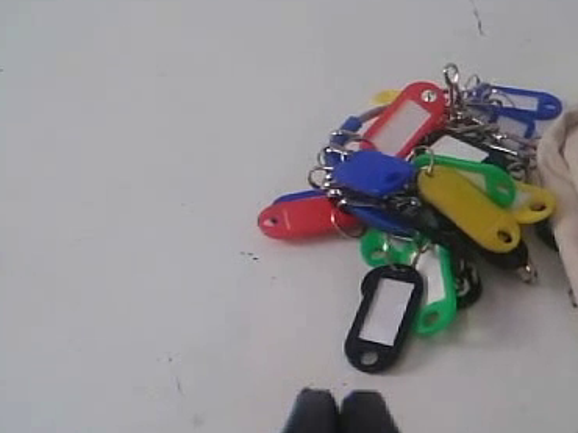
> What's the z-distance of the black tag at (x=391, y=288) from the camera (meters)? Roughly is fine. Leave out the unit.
0.28
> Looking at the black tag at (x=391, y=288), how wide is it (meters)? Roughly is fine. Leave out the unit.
0.02
